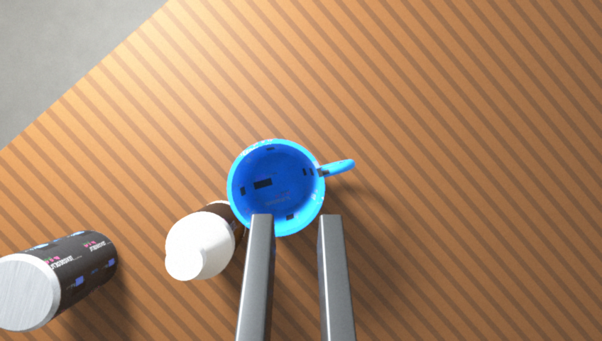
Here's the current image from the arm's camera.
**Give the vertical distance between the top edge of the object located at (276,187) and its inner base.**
Approximately 9 centimeters

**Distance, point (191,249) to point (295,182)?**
Approximately 17 centimeters

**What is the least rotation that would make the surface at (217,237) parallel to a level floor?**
Approximately 58°

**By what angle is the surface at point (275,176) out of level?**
Approximately 0°

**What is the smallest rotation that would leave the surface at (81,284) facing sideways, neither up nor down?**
Approximately 0°

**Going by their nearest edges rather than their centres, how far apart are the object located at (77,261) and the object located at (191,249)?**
Approximately 10 centimeters

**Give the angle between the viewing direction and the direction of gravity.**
Approximately 3°

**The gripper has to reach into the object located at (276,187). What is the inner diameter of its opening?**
Approximately 9 centimeters

